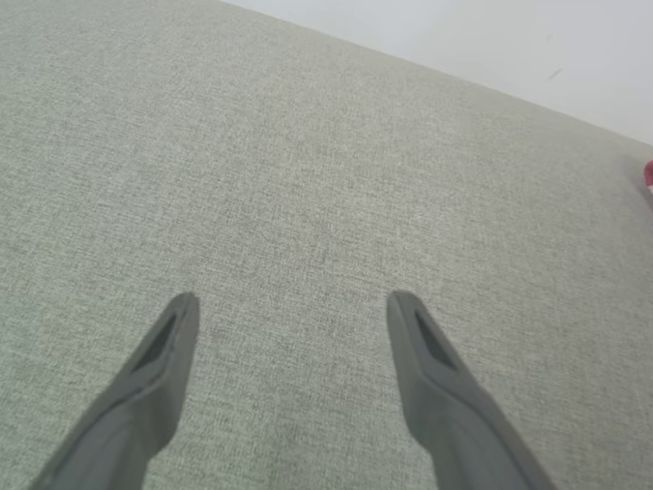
<question>Guess how far the point at (78, 6) is from the lens. Tell me briefly.</question>
<answer>The point at (78, 6) lies at roughly 0.343 metres from the camera.</answer>
<question>how far away is the point at (602, 136) from the camera in this shot
Tell me briefly.</question>
<answer>The camera sees the point at (602, 136) at a depth of 0.416 metres.</answer>
<question>Need depth of the point at (125, 230) from the camera. Tell me briefly.</question>
<answer>Measured from the camera, the point at (125, 230) is 0.189 metres away.</answer>
<question>Estimate the distance that separates the point at (78, 6) and the point at (602, 136). Tell me briefly.</question>
<answer>Taking depth into account, the point at (78, 6) and the point at (602, 136) are 0.428 metres apart.</answer>
<question>Guess how far the point at (238, 202) is from the lens. Tell me briefly.</question>
<answer>Along the camera's viewing axis, the point at (238, 202) is 0.216 metres out.</answer>
<question>The point at (242, 410) — depth? Tell me briefly.</question>
<answer>The point at (242, 410) sits 0.154 metres from the camera.</answer>
<question>I'd like the distance from the camera to the point at (223, 372). Tell me briefly.</question>
<answer>From where the picture was taken, the point at (223, 372) is about 0.161 metres away.</answer>
<question>Tell me the distance from the viewpoint to the point at (75, 267). Tell me briefly.</question>
<answer>From where the picture was taken, the point at (75, 267) is about 0.172 metres away.</answer>
